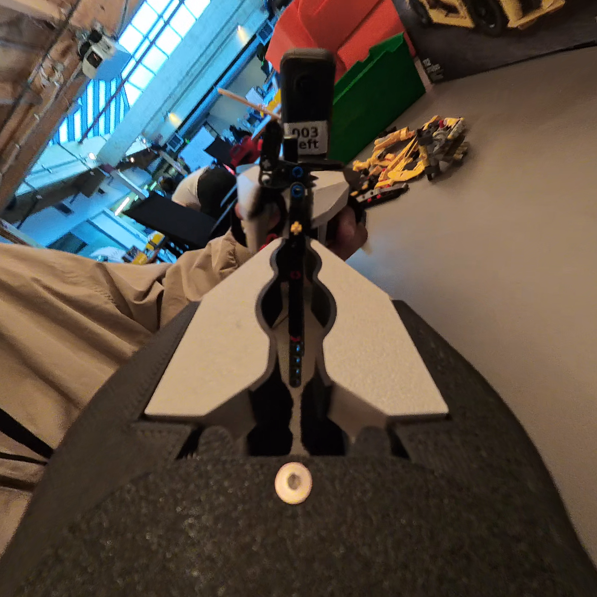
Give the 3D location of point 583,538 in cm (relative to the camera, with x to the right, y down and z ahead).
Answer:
(10.8, 8.9, 12.3)

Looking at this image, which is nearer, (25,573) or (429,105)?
(25,573)

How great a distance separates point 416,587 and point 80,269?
49.6 cm

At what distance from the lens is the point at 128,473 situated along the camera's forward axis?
0.057m

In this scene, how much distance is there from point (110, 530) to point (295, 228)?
4.61 inches

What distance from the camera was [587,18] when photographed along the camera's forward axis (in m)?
0.262

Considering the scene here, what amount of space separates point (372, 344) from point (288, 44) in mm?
852

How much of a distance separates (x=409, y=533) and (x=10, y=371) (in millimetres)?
437

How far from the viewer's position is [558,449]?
0.141m

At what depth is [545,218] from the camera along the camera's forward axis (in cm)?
20.9

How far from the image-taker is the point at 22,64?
3.564 meters

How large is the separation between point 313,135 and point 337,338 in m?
0.241

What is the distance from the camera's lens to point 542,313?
17.7 centimetres

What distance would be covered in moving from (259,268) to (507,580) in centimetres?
9.2

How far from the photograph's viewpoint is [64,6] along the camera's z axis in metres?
3.372

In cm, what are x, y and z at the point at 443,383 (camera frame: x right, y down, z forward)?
(3.3, 1.9, 7.2)

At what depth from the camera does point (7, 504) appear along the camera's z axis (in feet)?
0.948

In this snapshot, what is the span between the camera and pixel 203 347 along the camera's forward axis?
0.081m

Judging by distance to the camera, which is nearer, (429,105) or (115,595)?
(115,595)

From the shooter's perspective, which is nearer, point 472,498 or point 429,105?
point 472,498

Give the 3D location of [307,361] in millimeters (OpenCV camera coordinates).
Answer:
(9, 59, 305)
